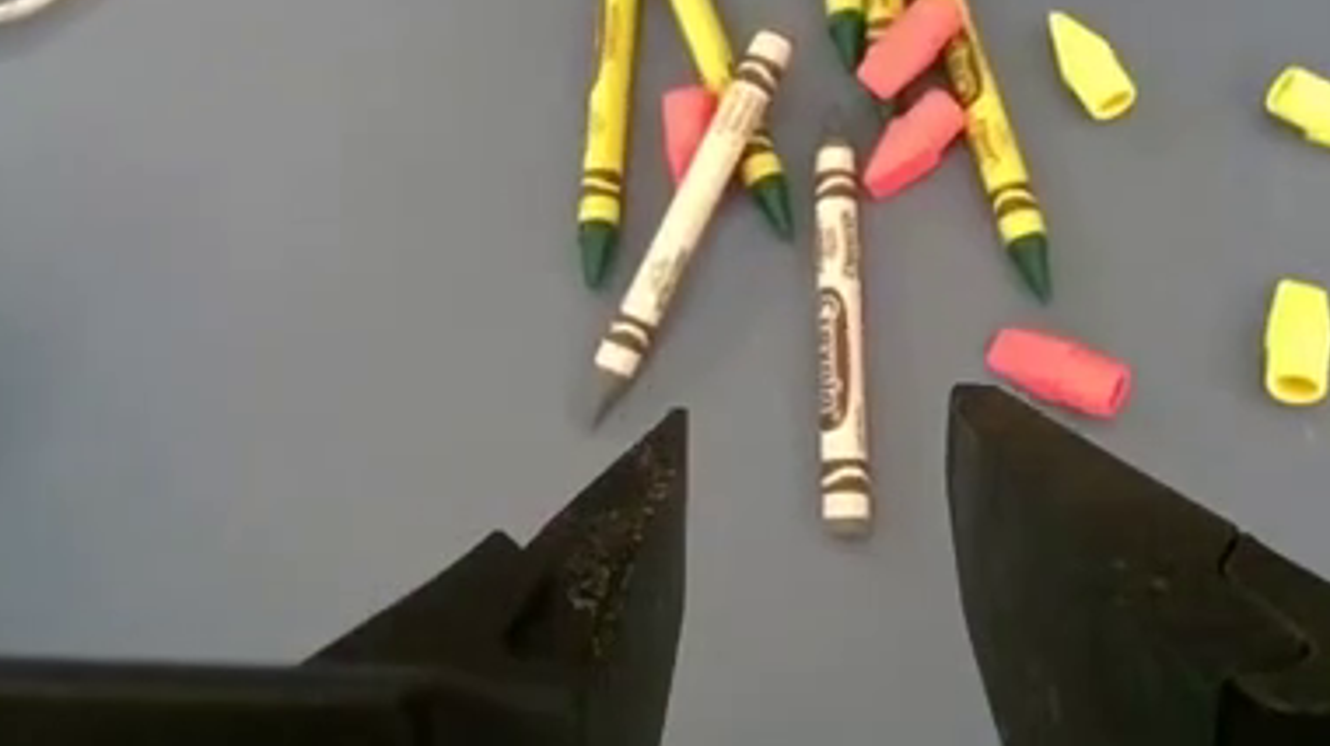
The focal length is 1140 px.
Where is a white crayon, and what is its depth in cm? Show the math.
Position in the image: (834, 334)
Edge pixels: (835, 144), (847, 533)
Span in pixels = √((847 − 835)² + (533 − 144)²) = 389 px
Real span ≈ 7.9 cm
Distance = focal length × real span / span in pixels = 1140 × 7.9 / 389 = 23.2 cm
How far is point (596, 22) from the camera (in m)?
0.266
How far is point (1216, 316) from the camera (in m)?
0.222
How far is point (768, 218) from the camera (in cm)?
24.2
